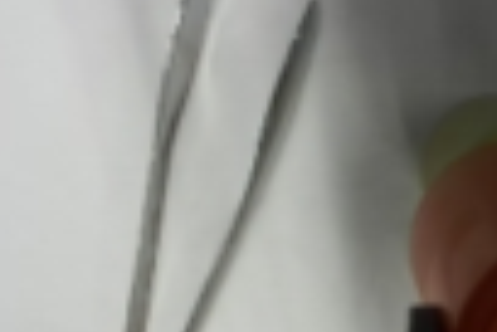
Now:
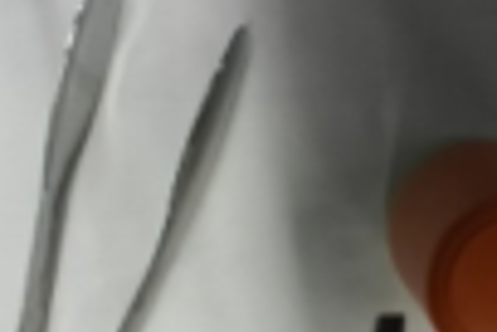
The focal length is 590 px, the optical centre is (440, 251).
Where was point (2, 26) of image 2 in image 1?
[120, 8]
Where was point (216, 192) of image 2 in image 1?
[293, 144]
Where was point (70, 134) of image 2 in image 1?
[174, 96]
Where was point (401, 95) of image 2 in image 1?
[448, 55]
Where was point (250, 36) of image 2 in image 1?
[321, 9]
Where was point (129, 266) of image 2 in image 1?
[221, 208]
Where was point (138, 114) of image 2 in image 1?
[229, 78]
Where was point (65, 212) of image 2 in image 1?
[170, 163]
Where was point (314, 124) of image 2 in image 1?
[374, 82]
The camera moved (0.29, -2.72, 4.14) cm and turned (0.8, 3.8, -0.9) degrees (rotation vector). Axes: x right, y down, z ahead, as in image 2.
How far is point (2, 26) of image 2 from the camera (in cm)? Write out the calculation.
In image 1: (120, 8)
Lens distortion: small
With the camera's turn undone = (120, 8) rotated by (-0.8, -3.8, 0.9) degrees = (73, 3)
Parallax in x = 73 - 2 = 71 px
Pixels from centre = 73 - 440 = -367 px
Depth = (focal length * move right - pixels from centre * move ahead) / parallax = (590 * 0.29 - (-367) * 4.14) / 71 = (171.1 - (-1519.38)) / 71 = 1690.48 / 71 = 23.8 cm
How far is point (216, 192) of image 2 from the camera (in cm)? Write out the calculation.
In image 1: (293, 144)
Lens distortion: small
With the camera's turn undone = (293, 144) rotated by (-0.8, -3.8, 0.9) degrees = (253, 148)
Parallax in y = 148 - 192 = -44 px
Pixels from centre = 148 - 251 = -103 px
Depth = (focal length * move down - pixels from centre * move ahead) / parallax = (590 * (-2.72) - (-103) * 4.14) / (-44) = (-1604.8 - (-426.42)) / (-44) = -1178.38 / (-44) = 26.8 cm
